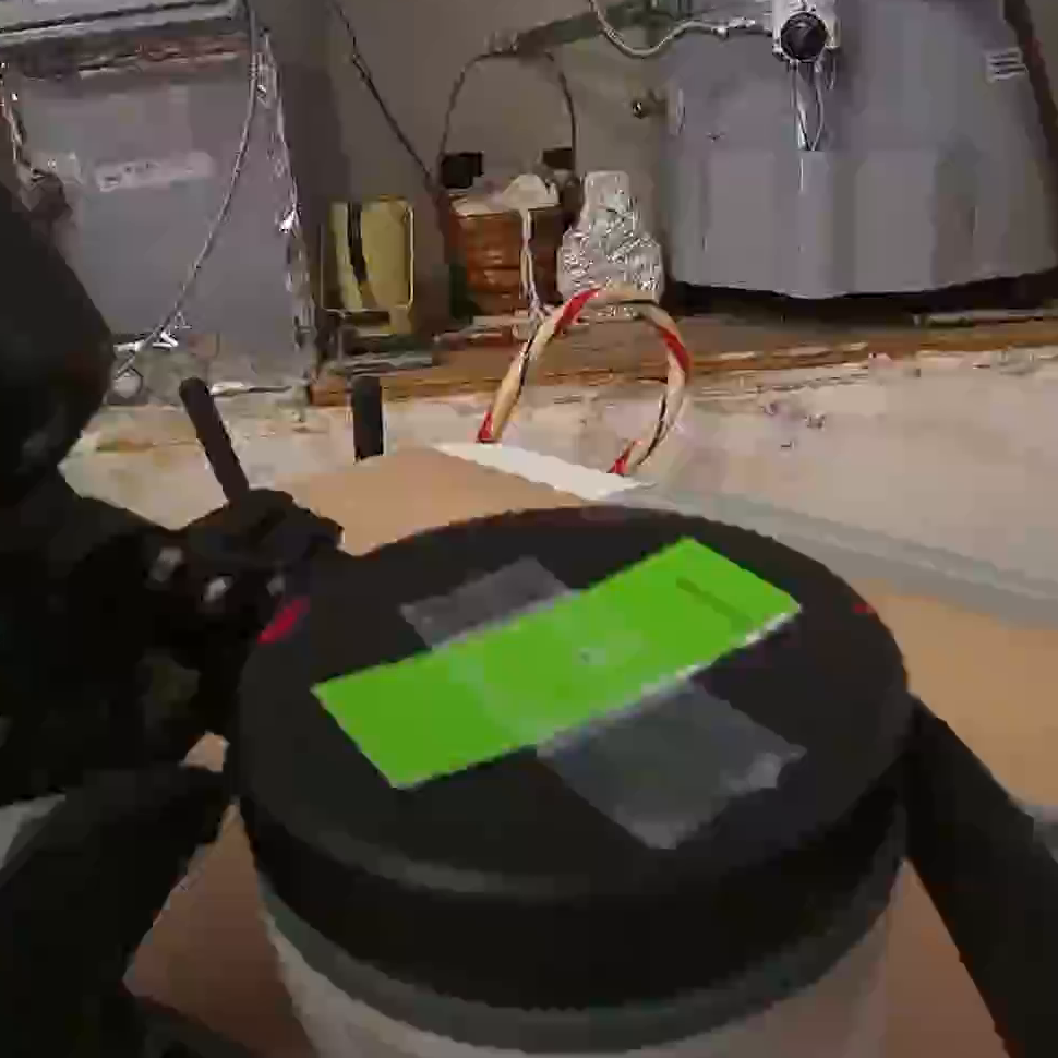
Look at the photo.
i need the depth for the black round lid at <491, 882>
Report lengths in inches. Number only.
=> 3.3
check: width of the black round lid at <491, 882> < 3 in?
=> yes
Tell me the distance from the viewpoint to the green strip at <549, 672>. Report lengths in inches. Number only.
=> 4.3
